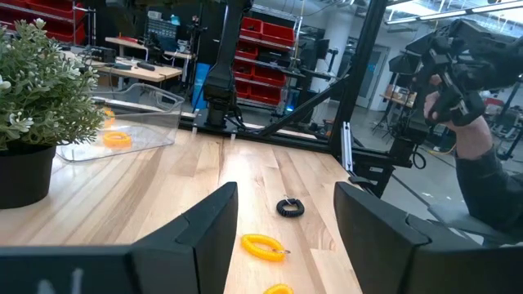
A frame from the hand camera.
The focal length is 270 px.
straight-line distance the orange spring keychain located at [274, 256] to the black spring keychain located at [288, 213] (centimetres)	10.9
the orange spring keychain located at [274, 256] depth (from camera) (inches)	13.6
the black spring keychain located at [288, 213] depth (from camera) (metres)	0.446
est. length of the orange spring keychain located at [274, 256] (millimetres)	63
